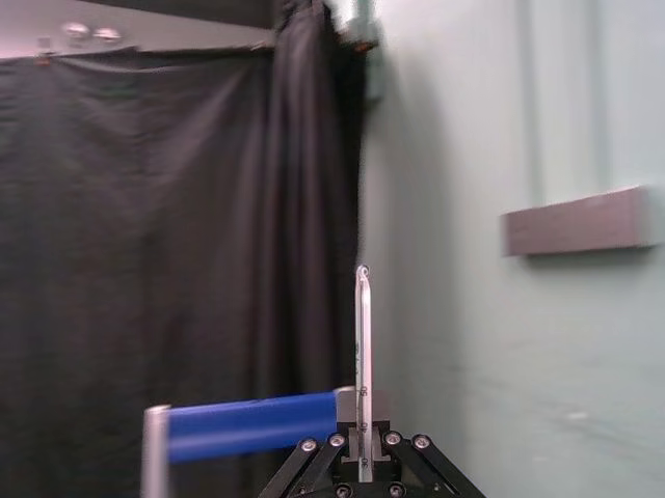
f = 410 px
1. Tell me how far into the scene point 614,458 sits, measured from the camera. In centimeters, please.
~65.6 centimeters
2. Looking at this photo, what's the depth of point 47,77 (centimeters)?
~128.1 centimeters
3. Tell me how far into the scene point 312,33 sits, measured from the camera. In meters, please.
~1.114 meters
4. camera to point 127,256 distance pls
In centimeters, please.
~124.8 centimeters
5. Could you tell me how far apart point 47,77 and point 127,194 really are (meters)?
~0.460 meters
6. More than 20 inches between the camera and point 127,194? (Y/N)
Y
